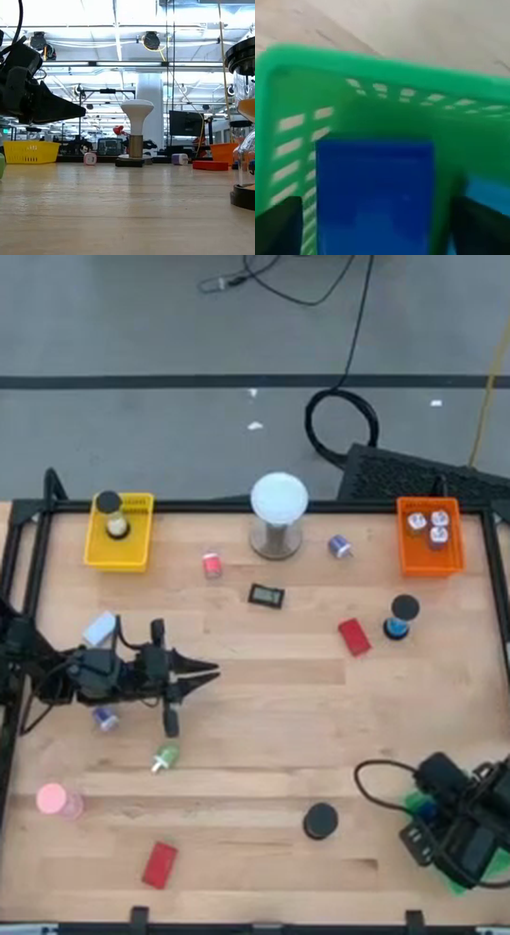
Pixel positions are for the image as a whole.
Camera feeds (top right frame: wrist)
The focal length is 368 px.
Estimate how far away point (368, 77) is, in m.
0.080
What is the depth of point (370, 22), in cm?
13.3
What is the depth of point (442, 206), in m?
0.141
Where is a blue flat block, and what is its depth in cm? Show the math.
Pixel: (372, 225)
Endpoints: (317, 232), (429, 235)
Apparent size = √((429 - 317)² + (235 - 232)²) = 112 px
True size ≈ 3.3 cm
Distance from the camera = focal length × true size / apparent size = 368 × 3.3 / 112 = 10.8 cm
